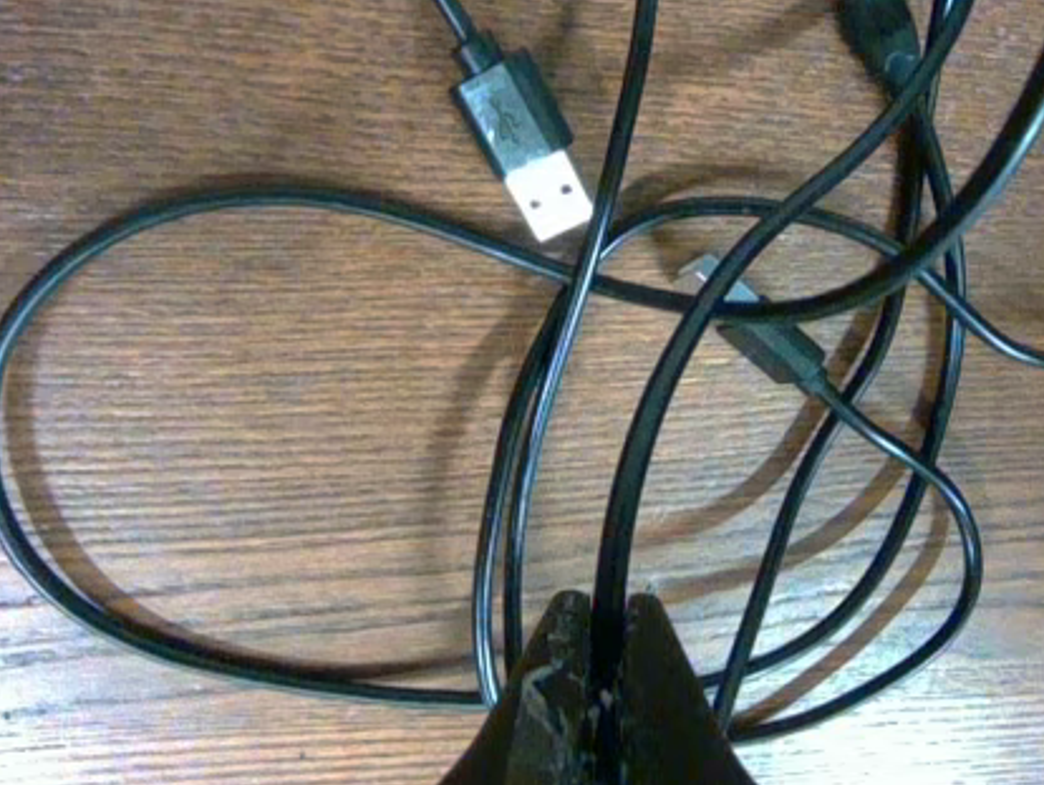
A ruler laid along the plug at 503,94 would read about 4 cm.
